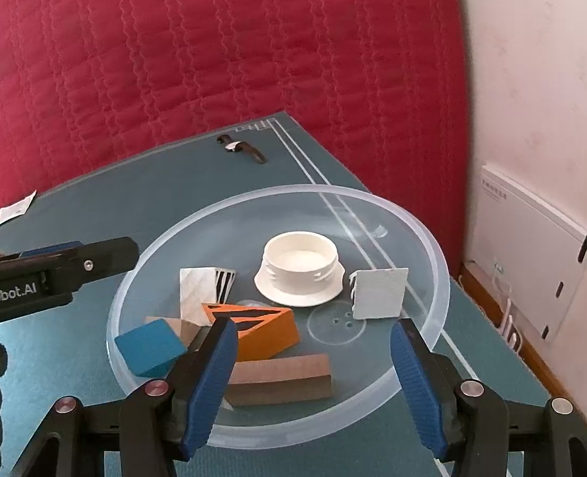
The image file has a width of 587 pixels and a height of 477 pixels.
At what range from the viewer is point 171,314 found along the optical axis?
0.770ft

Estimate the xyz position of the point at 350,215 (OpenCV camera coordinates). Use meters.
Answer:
(0.048, -0.020, 0.280)

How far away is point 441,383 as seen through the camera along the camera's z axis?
0.07 m

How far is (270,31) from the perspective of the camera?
591mm

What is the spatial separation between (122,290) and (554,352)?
3.128 feet

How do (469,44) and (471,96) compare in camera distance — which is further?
(471,96)

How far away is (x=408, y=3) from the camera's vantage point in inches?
23.27

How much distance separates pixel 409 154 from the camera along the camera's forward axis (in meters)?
0.80

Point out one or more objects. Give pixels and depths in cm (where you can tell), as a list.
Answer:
- clear bowl (427,244)
- white cap (301,270): 21.3 cm

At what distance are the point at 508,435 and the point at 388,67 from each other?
0.78 metres

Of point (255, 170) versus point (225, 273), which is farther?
point (255, 170)

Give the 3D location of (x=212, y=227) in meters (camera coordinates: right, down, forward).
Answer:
(-0.072, -0.009, 0.288)

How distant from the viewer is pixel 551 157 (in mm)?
545

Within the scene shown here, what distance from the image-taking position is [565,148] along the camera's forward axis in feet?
1.62

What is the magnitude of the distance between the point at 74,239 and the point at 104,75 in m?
0.41

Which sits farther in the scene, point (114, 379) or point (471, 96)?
point (471, 96)

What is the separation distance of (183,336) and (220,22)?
0.63 metres

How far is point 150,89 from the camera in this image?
0.61m
